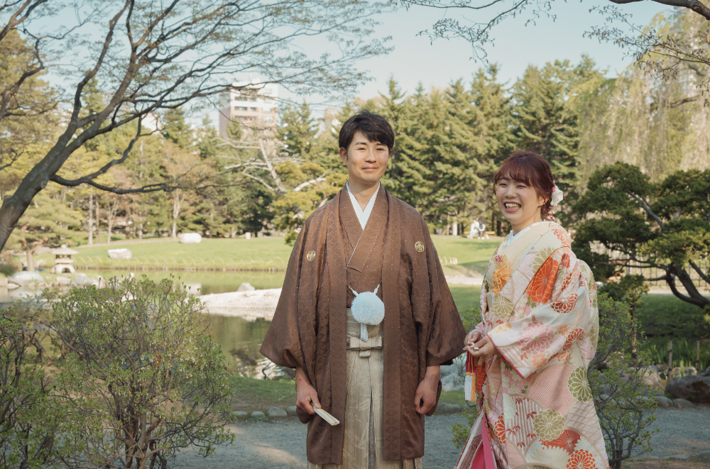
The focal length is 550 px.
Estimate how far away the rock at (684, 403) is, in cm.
580.5
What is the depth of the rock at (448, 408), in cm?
565.6
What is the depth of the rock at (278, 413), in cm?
529.7
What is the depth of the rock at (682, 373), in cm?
662.1
